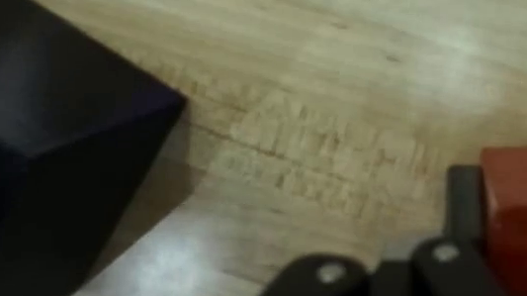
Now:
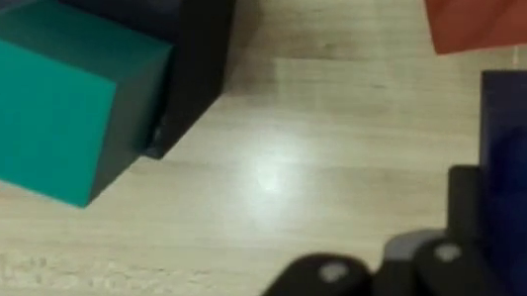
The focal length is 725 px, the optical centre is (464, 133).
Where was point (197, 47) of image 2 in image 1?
[44, 237]
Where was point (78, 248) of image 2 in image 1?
out of view
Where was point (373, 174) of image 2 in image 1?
out of view
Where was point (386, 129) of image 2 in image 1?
out of view
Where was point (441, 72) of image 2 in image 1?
out of view
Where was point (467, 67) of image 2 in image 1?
out of view
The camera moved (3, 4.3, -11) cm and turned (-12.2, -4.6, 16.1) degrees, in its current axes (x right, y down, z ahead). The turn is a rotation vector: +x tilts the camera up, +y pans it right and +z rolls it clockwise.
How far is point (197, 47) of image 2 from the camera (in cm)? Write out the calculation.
Same point in image 1: (44, 237)
Lens distortion: small
Without the rotation = (44, 237) rotated by (12.2, 4.6, -16.1) degrees = (147, 180)
Parallax in y = 180 − 47 = 133 px
Pixels from centre = 180 − 133 = 47 px
Depth = (focal length × move down − pixels from centre × move ahead) ÷ parallax = (725 × 4.3 − 47 × (-11)) ÷ 133 = (3117.5 − (-517)) ÷ 133 = 3634.5 ÷ 133 = 27.3 cm
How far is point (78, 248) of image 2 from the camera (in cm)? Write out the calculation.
Same point in image 1: out of view, so can't triangulate
Estimated depth ≈ 36.7 cm
